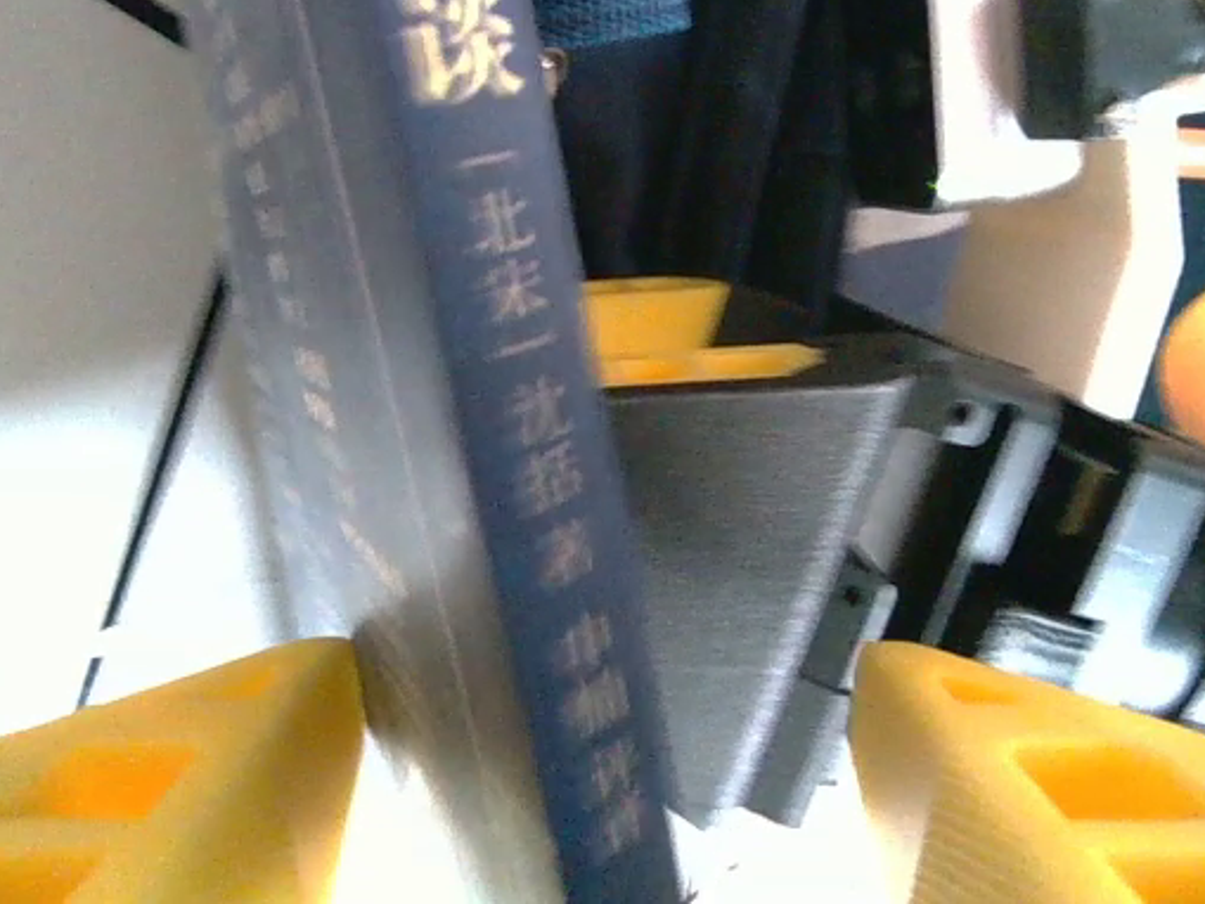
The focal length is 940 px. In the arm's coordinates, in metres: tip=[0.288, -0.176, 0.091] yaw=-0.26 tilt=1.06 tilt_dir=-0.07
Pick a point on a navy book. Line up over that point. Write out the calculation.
Navy book: at (439, 363)
Going straight down, the gripper lands at: (120, 503)
Offset right in the image ≈ -0.030 m (as if seen from straight overhead; perspective puts the point's pixel right of the landing spot)
Offset up in the image ≈ 0.043 m
Image right, in the arm's axes = (cos(yaw), sin(yaw)) = (cos(-0.26), sin(-0.26)) = (0.966, -0.257)
Image up, in the arm's axes = (-sin(yaw), cos(yaw)) = (0.257, 0.966)
Move = offset right · image right + offset up · image up = -0.030 · (0.966, -0.257) + 0.043 · (0.257, 0.966) = (-0.018, 0.049) m
Goal = tip + move = (0.288, -0.176) + (-0.018, 0.049) = (0.270, -0.127) m
Length of the move = √((-0.018)² + 0.049²) = 0.052 m
Lined up to begin with (within 0.02 m)? 0.052 ≥ 0.02, so no
